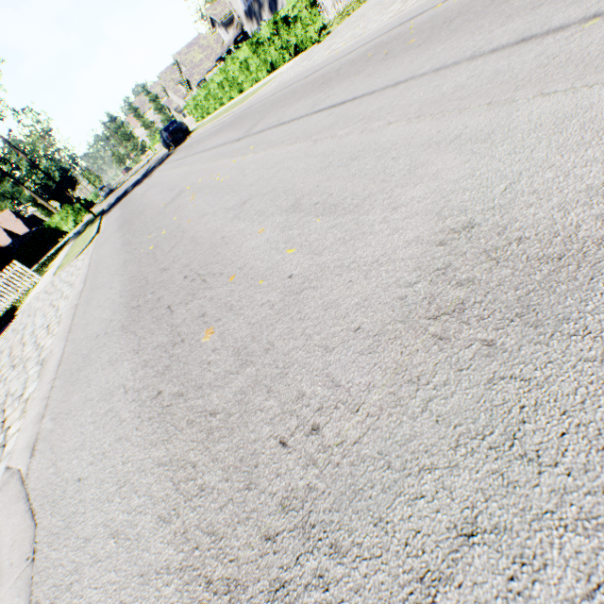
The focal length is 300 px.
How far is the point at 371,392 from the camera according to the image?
50.2 inches

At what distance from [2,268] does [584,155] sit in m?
50.7

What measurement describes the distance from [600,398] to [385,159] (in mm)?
2252

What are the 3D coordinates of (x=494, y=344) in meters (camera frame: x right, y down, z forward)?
(0.71, 0.16, 1.12)

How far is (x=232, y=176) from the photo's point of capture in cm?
548

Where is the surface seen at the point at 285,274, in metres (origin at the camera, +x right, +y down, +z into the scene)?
(-0.12, -0.21, 2.27)

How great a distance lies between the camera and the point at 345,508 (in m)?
1.04

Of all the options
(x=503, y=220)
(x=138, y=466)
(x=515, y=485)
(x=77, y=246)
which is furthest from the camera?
(x=77, y=246)

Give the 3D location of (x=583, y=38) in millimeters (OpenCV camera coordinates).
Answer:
(1931, -1808, 2070)

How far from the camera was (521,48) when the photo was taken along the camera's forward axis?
8.11 ft

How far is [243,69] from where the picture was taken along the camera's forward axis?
1770cm

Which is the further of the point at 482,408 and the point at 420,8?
the point at 420,8

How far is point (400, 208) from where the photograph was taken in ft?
6.51

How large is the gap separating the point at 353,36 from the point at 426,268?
9.75 metres

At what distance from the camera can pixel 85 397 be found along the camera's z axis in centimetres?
283

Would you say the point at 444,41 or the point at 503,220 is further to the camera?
the point at 444,41

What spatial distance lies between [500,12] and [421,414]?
444 centimetres

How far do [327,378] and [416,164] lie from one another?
173 centimetres

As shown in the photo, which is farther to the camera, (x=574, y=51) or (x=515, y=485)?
(x=574, y=51)

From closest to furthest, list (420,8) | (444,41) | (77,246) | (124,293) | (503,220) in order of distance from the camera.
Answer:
1. (503,220)
2. (444,41)
3. (124,293)
4. (420,8)
5. (77,246)

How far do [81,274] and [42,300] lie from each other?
1.82 m

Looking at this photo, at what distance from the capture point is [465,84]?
2.62m

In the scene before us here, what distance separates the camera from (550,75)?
6.59 feet
